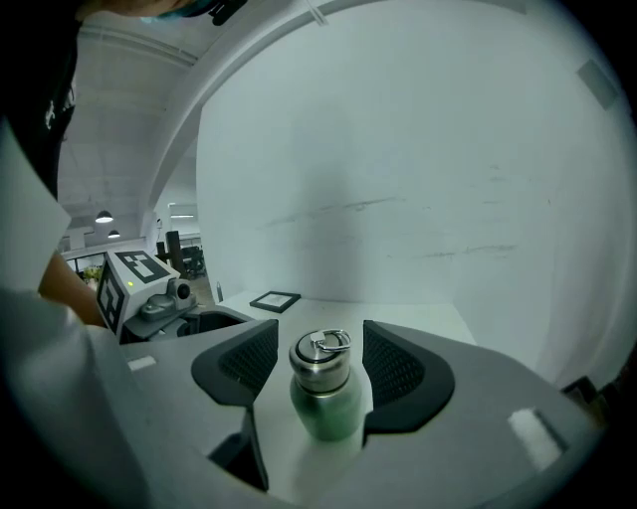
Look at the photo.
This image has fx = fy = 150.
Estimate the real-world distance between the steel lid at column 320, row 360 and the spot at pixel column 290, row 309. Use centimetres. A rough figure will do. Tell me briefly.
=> Around 37 cm, point to point.
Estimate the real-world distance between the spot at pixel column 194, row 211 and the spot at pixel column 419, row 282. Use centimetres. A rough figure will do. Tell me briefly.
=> Around 512 cm, point to point.
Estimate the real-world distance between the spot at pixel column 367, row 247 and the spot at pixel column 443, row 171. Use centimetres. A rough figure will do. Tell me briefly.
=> Around 27 cm, point to point.
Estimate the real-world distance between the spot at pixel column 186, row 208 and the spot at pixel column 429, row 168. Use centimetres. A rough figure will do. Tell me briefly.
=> Around 505 cm, point to point.
